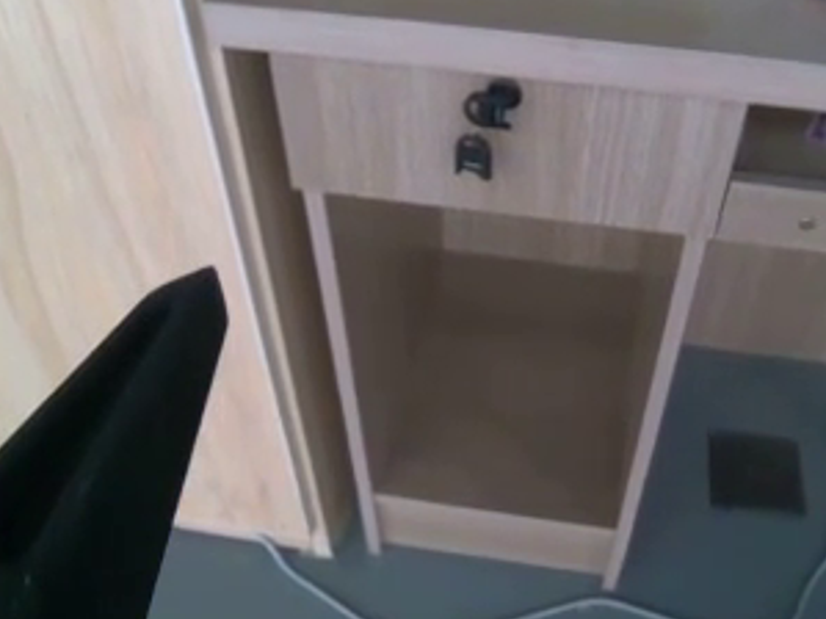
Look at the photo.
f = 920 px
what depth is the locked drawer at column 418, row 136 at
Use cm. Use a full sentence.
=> In this image, the depth of the locked drawer at column 418, row 136 is roughly 57.9 cm.
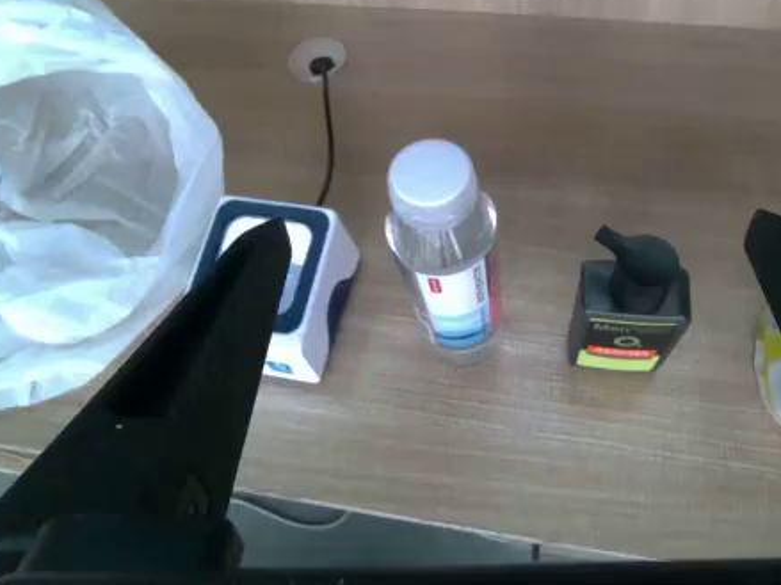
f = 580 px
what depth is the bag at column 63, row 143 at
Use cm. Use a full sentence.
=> In this image, the depth of the bag at column 63, row 143 is roughly 49.9 cm.
